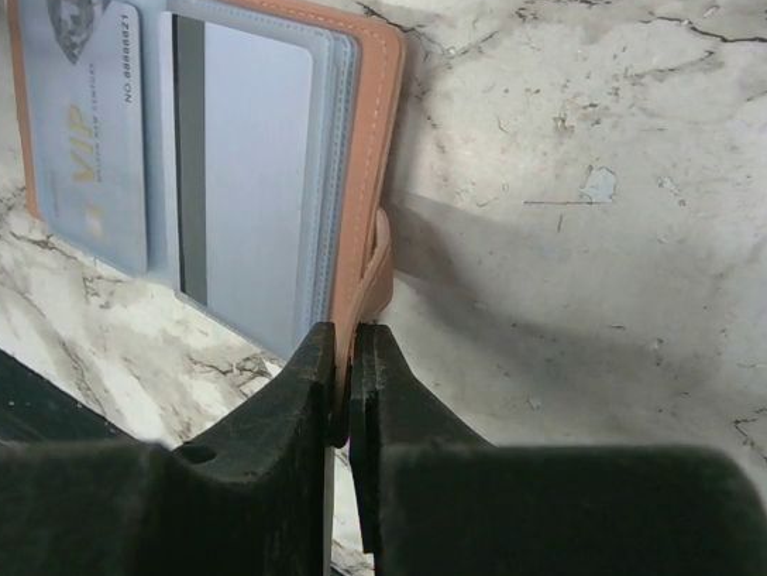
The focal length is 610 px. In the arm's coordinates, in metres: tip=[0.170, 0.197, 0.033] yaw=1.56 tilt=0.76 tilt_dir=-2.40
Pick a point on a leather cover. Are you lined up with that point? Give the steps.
Leather cover: at (364, 242)
Going straight down, the gripper lands at: (399, 302)
Offset right in the picture ~ -0.003 m
Offset up in the picture ~ 0.020 m
Picture right, in the arm's axes = (cos(yaw), sin(yaw)) = (cos(1.56), sin(1.56)) = (0.011, 1.000)
Picture up, in the arm's axes = (-sin(yaw), cos(yaw)) = (-1.000, 0.011)
Move = offset right * picture right + offset up * picture up = -0.003 * (0.011, 1.000) + 0.020 * (-1.000, 0.011) = (-0.020, -0.003) m
Target = tip + move = (0.170, 0.197) + (-0.020, -0.003) = (0.150, 0.194) m
Distance to move = sqrt((-0.020)**2 + (-0.003)**2) = 0.02022 m
Lined up (within 0.02 m)? 0.02022 >= 0.02, so no
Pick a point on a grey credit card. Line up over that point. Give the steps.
Grey credit card: at (82, 36)
Going straight down, the gripper lands at: (399, 302)
Offset right in the picture ~ -0.101 m
Offset up in the picture ~ 0.069 m
Picture right, in the arm's axes = (cos(yaw), sin(yaw)) = (cos(1.56), sin(1.56)) = (0.011, 1.000)
Picture up, in the arm's axes = (-sin(yaw), cos(yaw)) = (-1.000, 0.011)
Move = offset right * picture right + offset up * picture up = -0.101 * (0.011, 1.000) + 0.069 * (-1.000, 0.011) = (-0.070, -0.100) m
Target = tip + move = (0.170, 0.197) + (-0.070, -0.100) = (0.100, 0.097) m
Distance to move = sqrt((-0.070)**2 + (-0.100)**2) = 0.122 m
Lined up before the move (within 0.02 m)? 0.122 >= 0.02, so no
